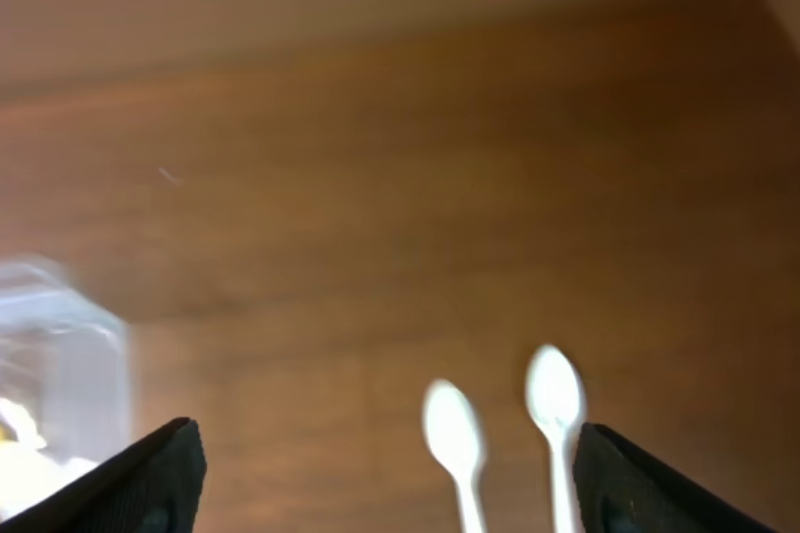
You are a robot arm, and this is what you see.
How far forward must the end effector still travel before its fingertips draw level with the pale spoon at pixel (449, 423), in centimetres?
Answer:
around 19.7 cm
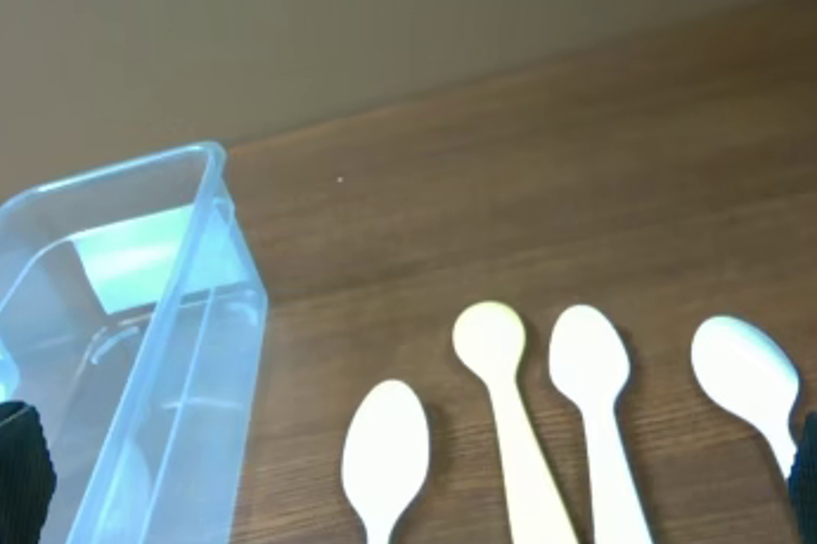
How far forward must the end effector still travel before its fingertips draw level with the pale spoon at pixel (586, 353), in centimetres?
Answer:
around 19.8 cm
